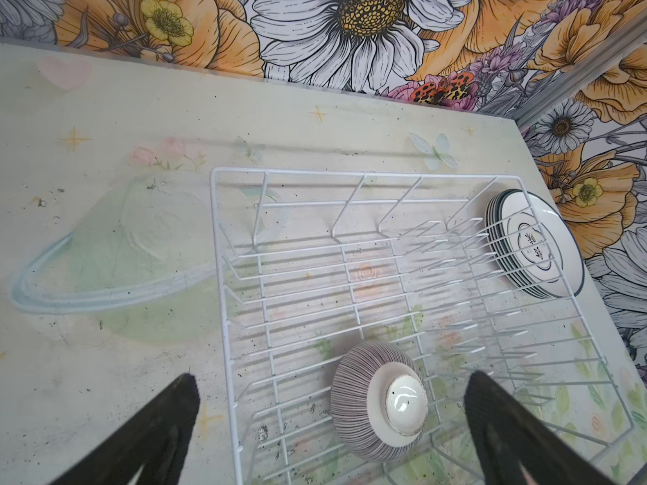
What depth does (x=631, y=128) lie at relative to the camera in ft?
1.825

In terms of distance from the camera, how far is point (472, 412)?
0.093 metres

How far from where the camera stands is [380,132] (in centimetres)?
50.8

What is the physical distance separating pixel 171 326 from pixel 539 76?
0.867 m

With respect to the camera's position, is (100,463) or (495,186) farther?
(495,186)

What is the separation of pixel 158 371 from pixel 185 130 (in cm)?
27.5

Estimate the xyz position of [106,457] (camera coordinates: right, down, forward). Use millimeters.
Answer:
(-49, 46, 66)

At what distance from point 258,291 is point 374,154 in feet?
0.981

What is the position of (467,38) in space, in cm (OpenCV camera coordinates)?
(26.5, -35.0, 48.3)

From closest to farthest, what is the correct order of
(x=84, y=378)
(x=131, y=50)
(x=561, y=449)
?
(x=561, y=449) < (x=84, y=378) < (x=131, y=50)

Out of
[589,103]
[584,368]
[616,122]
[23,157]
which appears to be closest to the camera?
[23,157]

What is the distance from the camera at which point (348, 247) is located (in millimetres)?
402

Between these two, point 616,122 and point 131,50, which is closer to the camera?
point 131,50

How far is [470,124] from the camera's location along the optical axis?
0.626 metres

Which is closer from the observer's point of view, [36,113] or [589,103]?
[36,113]

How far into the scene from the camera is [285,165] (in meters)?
0.410

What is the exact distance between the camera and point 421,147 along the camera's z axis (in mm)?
535

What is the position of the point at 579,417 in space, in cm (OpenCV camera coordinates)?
(42.3, 27.0, 44.8)

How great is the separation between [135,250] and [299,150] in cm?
24.9

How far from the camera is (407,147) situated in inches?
20.49

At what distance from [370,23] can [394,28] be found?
0.045 meters

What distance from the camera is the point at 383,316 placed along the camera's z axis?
15.10 inches

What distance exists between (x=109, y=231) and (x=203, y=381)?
0.180 m
